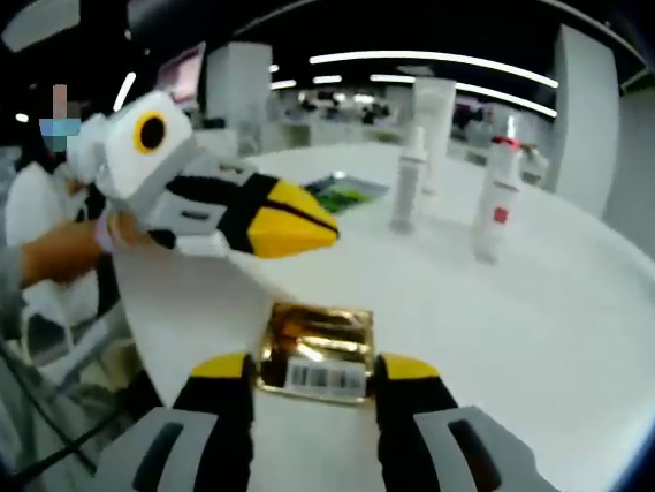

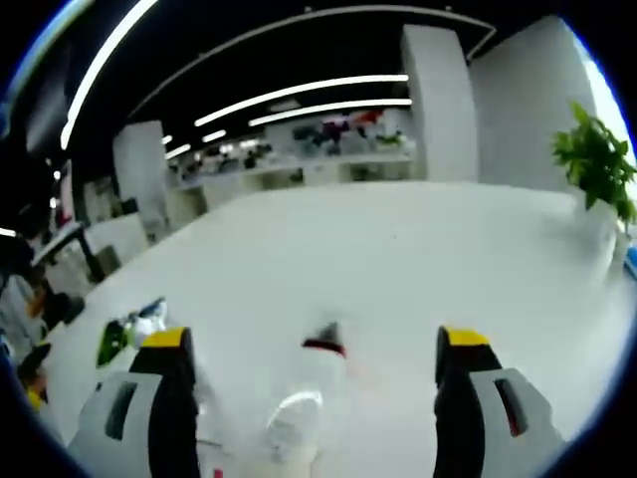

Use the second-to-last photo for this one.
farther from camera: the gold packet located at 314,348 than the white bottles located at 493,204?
no
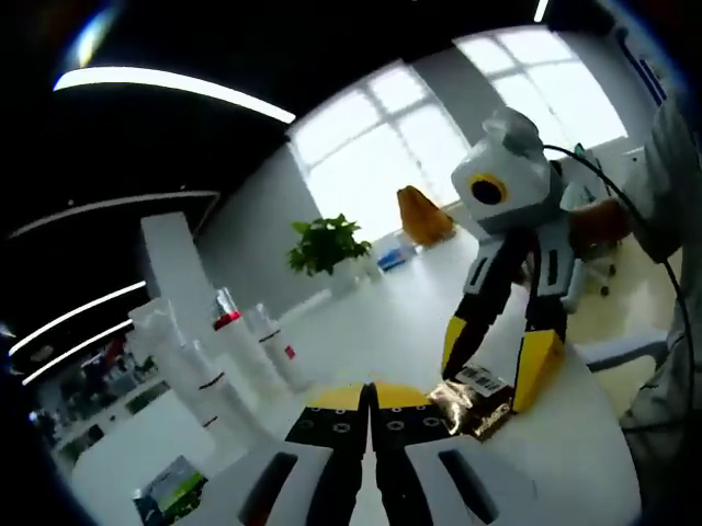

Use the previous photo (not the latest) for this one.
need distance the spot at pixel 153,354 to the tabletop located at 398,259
33.5 cm
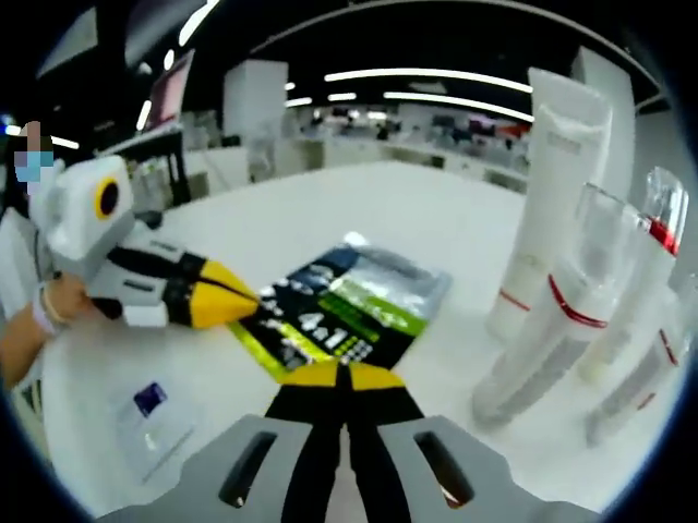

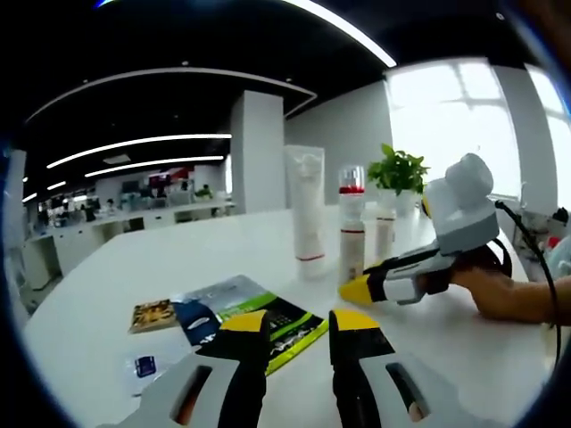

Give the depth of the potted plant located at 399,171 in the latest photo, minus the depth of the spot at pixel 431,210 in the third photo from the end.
-38.1 cm
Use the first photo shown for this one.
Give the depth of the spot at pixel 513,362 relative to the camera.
12.3 cm
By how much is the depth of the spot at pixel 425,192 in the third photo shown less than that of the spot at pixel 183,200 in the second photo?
92.1 cm
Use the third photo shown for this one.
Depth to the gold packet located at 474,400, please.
12.6 cm
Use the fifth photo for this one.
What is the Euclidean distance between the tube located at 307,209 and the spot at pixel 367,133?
274.9 cm
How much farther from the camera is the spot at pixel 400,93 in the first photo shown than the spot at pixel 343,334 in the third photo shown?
355.3 cm
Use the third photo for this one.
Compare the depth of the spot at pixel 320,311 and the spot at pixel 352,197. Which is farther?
the spot at pixel 352,197
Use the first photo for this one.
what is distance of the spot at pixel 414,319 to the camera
16.6 cm
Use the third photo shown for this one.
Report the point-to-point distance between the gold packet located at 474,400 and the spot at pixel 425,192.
232.8 cm
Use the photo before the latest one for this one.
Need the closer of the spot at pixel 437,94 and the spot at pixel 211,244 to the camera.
the spot at pixel 211,244
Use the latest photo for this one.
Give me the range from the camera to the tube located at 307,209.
24.8 cm
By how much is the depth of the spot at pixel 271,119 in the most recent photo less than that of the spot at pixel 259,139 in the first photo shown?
68.5 cm
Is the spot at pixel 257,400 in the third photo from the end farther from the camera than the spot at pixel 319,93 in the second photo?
no
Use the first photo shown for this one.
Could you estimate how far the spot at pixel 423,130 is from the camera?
22.5 cm
